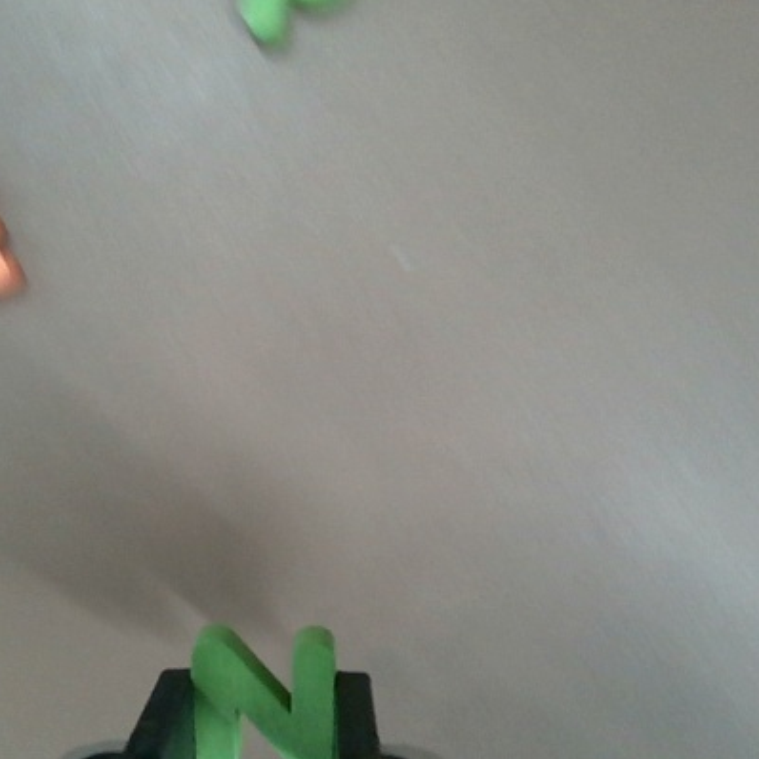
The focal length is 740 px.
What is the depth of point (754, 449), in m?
0.186
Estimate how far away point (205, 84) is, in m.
0.178
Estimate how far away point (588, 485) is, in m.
0.190
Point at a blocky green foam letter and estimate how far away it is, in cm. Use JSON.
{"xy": [233, 683], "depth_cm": 14.9}
